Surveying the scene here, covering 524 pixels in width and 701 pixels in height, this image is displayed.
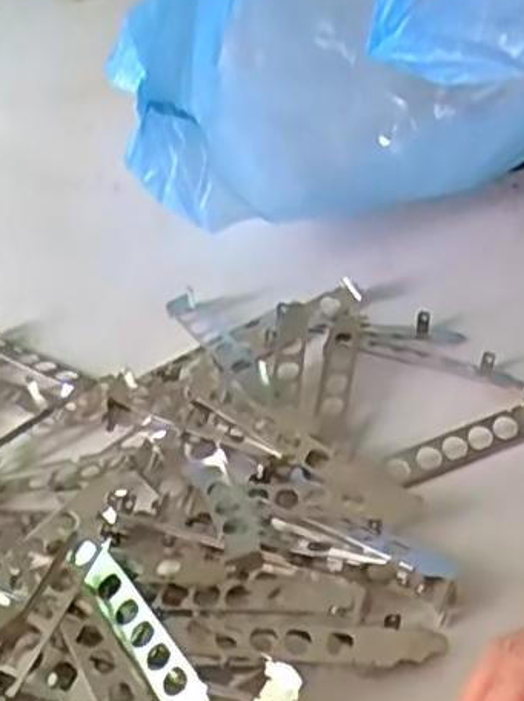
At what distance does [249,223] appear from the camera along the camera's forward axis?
2.063ft

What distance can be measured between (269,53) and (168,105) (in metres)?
0.122

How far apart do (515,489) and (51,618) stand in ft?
0.758

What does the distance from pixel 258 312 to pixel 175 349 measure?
2.21 inches

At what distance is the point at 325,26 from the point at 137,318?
24.7cm

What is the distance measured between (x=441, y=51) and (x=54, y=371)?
31.0 centimetres

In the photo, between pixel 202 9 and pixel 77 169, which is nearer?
pixel 202 9

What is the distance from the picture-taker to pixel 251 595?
1.417 ft

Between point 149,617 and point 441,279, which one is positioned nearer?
point 149,617

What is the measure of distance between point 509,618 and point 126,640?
6.84 inches

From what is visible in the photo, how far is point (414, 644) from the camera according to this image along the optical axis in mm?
407

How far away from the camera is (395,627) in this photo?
411mm

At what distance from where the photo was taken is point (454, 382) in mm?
519

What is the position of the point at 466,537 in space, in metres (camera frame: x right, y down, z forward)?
(0.099, 0.091, 0.440)

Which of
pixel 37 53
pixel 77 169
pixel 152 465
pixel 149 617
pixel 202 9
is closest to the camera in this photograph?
pixel 149 617

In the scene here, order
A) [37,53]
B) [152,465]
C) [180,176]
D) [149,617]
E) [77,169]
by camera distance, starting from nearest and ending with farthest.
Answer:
[149,617], [152,465], [180,176], [77,169], [37,53]

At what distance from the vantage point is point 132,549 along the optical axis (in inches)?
18.53

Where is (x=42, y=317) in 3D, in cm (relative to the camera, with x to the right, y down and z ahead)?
(-14.7, -2.2, 63.3)

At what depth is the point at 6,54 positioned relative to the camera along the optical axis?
943 millimetres

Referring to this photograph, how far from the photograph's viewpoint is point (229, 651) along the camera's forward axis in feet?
1.349

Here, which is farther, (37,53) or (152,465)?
(37,53)

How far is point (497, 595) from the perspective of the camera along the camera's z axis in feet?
1.385

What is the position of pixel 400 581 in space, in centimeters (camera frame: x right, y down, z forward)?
(6.5, 10.8, 42.5)
